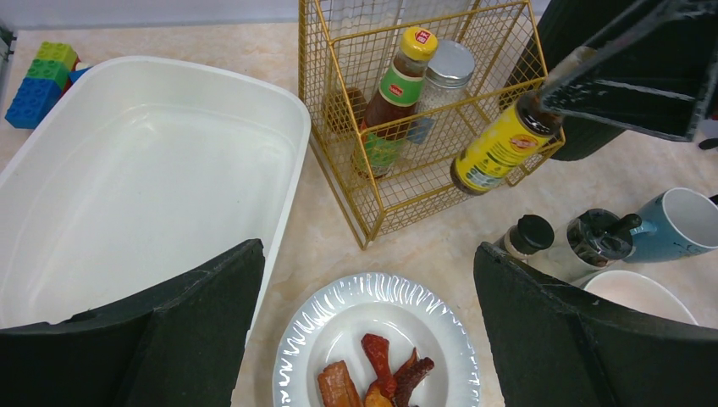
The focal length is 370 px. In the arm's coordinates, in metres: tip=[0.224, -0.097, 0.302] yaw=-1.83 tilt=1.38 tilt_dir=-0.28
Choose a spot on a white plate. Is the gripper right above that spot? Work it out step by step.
White plate: pixel (372, 303)
Spot straight below the gripper: (326, 347)
Error right in the image ≈ 0.047 m
Error up in the image ≈ 0.046 m
Image right, in the arm's axes = (cos(yaw), sin(yaw)) = (cos(-1.83), sin(-1.83)) = (-0.256, -0.967)
Image up, in the arm's axes = (-sin(yaw), cos(yaw)) = (0.967, -0.256)
Move = error right · image right + error up · image up = 0.047 · (-0.256, -0.967) + 0.046 · (0.967, -0.256) = (0.032, -0.057) m
Goal = tip + move = (0.224, -0.097) + (0.032, -0.057) = (0.256, -0.154) m
Distance to move = √(0.032² + (-0.057)²) = 0.065 m
Lined up (within 0.02 m)? 0.065 ≥ 0.02, so no
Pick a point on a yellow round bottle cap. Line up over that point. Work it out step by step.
Yellow round bottle cap: pixel (420, 42)
Spot straight below the gripper: (326, 347)
Error right in the image ≈ 0.055 m
Error up in the image ≈ 0.217 m
Image right, in the arm's axes = (cos(yaw), sin(yaw)) = (cos(-1.83), sin(-1.83)) = (-0.256, -0.967)
Image up, in the arm's axes = (-sin(yaw), cos(yaw)) = (0.967, -0.256)
Move = error right · image right + error up · image up = 0.055 · (-0.256, -0.967) + 0.217 · (0.967, -0.256) = (0.196, -0.109) m
Goal = tip + move = (0.224, -0.097) + (0.196, -0.109) = (0.420, -0.206) m
Distance to move = √(0.196² + (-0.109)²) = 0.224 m
Lined up already (within 0.02 m)? 0.224 ≥ 0.02, so no
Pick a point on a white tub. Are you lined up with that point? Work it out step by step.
White tub: pixel (151, 175)
Spot straight below the gripper: (326, 347)
Error right in the image ≈ -0.232 m
Error up in the image ≈ 0.197 m
Image right, in the arm's axes = (cos(yaw), sin(yaw)) = (cos(-1.83), sin(-1.83)) = (-0.256, -0.967)
Image up, in the arm's axes = (-sin(yaw), cos(yaw)) = (0.967, -0.256)
Move = error right · image right + error up · image up = -0.232 · (-0.256, -0.967) + 0.197 · (0.967, -0.256) = (0.250, 0.174) m
Goal = tip + move = (0.224, -0.097) + (0.250, 0.174) = (0.474, 0.077) m
Distance to move = √(0.250² + 0.174²) = 0.305 m
Lined up (within 0.02 m)? 0.305 ≥ 0.02, so no
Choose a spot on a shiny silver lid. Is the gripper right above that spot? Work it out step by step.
Shiny silver lid: pixel (452, 64)
Spot straight below the gripper: (326, 347)
Error right in the image ≈ 0.103 m
Error up in the image ≈ 0.248 m
Image right, in the arm's axes = (cos(yaw), sin(yaw)) = (cos(-1.83), sin(-1.83)) = (-0.256, -0.967)
Image up, in the arm's axes = (-sin(yaw), cos(yaw)) = (0.967, -0.256)
Move = error right · image right + error up · image up = 0.103 · (-0.256, -0.967) + 0.248 · (0.967, -0.256) = (0.213, -0.163) m
Goal = tip + move = (0.224, -0.097) + (0.213, -0.163) = (0.437, -0.260) m
Distance to move = √(0.213² + (-0.163)²) = 0.268 m
Lined up (within 0.02 m)? 0.268 ≥ 0.02, so no
